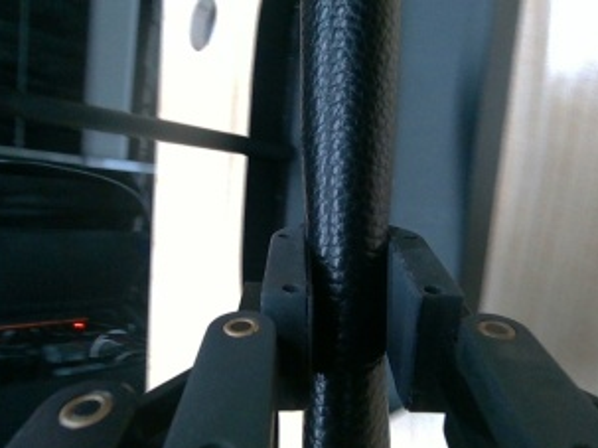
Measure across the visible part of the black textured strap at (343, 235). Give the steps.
Actual size ≈ 1.7 cm
Endpoints: (306, 235), (385, 235)
Size in pixels = 385 − 306 = 79 px
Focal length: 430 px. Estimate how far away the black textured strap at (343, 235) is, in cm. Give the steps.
Depth = focal length × actual size / size in pixels = 430 × 1.7 / 79 = 9.3 cm
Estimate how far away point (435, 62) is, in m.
0.212
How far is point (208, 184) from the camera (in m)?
0.385
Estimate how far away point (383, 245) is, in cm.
9.4
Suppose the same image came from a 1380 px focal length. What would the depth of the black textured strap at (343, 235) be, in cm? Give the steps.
Depth = focal length × actual size / size in pixels = 1380 × 1.7 / 79 = 29.7 cm
